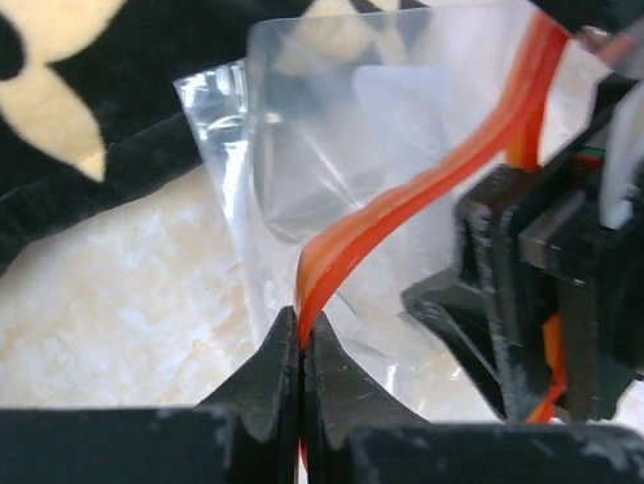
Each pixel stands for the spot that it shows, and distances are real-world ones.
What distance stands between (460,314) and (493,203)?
3.09 inches

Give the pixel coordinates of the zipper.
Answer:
[425,192]

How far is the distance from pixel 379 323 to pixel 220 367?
11.8 centimetres

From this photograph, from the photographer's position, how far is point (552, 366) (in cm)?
16.4

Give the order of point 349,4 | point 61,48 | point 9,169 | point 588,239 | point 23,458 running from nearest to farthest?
1. point 23,458
2. point 588,239
3. point 61,48
4. point 9,169
5. point 349,4

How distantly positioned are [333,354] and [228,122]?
0.796 ft

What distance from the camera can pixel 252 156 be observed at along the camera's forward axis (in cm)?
34.1

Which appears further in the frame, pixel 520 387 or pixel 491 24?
pixel 491 24

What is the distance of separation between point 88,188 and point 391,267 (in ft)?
0.667

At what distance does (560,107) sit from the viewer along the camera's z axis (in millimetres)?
379

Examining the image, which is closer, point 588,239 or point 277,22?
point 588,239

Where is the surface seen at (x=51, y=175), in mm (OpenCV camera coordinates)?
(-163, -40, 297)

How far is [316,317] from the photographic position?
130 millimetres

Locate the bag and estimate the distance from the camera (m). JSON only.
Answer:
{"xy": [373, 114], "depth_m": 0.373}

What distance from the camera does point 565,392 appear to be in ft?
0.551

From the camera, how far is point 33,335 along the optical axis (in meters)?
0.368

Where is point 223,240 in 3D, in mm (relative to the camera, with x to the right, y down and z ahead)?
(-73, -1, 374)

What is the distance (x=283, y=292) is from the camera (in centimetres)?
36.5

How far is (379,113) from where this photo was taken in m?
0.373
